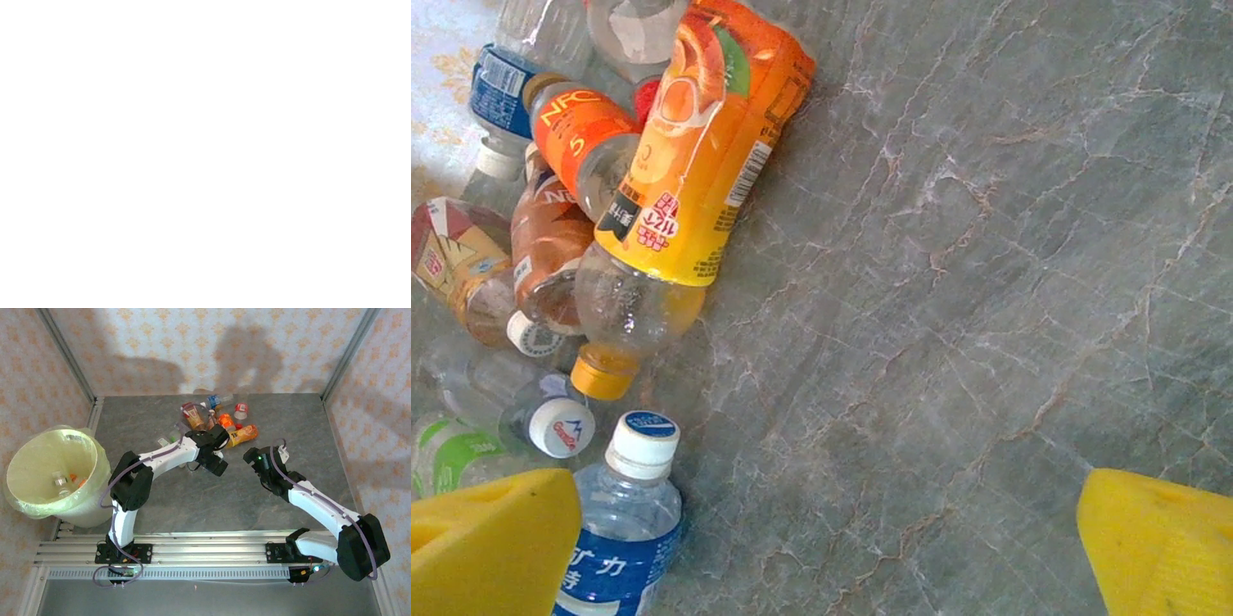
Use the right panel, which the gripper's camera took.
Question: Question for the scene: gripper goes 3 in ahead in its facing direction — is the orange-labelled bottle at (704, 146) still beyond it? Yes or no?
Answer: yes

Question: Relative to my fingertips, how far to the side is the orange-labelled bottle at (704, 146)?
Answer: 2.2 in to the left, roughly.

